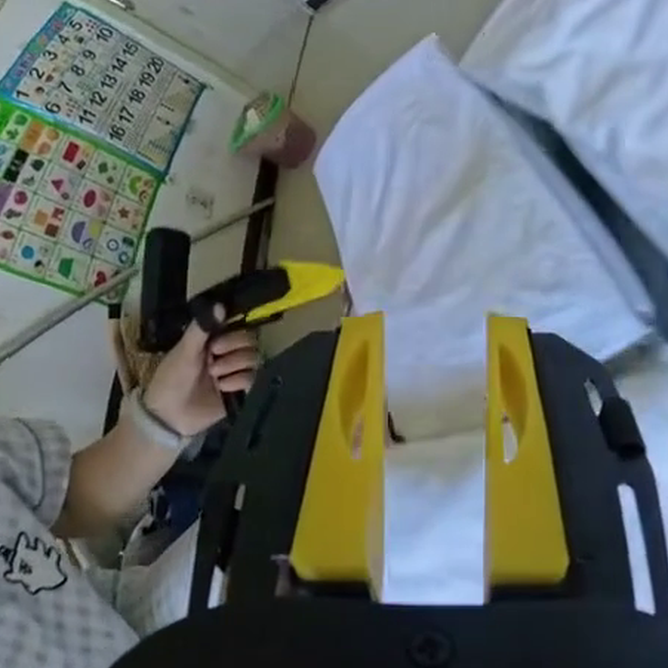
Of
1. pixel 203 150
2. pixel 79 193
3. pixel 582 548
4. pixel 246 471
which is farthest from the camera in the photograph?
pixel 203 150

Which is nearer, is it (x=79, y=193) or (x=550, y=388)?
(x=550, y=388)

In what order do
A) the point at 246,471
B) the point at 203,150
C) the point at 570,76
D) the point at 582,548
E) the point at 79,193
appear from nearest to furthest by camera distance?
the point at 582,548
the point at 246,471
the point at 570,76
the point at 79,193
the point at 203,150

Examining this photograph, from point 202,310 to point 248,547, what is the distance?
0.276 m

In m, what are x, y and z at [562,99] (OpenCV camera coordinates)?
(0.091, -0.100, 0.141)

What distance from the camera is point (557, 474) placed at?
0.218 ft

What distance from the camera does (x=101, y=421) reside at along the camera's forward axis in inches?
50.50

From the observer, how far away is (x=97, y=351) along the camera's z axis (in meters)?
1.302

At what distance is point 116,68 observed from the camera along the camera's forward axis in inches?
54.13

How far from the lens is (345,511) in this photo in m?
0.070

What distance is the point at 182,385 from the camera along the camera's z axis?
1.172 feet

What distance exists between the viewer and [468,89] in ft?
0.608

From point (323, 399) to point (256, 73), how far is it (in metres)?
2.259

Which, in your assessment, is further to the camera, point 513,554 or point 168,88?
point 168,88

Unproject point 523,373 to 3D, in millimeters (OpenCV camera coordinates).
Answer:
(43, 9, 88)

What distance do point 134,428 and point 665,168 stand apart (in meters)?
0.435

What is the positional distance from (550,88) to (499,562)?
18.2 centimetres

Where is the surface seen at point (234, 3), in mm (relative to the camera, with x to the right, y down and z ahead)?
(-619, -1690, 1808)

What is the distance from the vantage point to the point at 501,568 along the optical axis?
0.184 ft

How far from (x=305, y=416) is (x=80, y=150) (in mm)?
1636

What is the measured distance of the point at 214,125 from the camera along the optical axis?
65.96 inches

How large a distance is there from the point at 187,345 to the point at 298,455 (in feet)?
0.930

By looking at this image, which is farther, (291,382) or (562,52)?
(562,52)
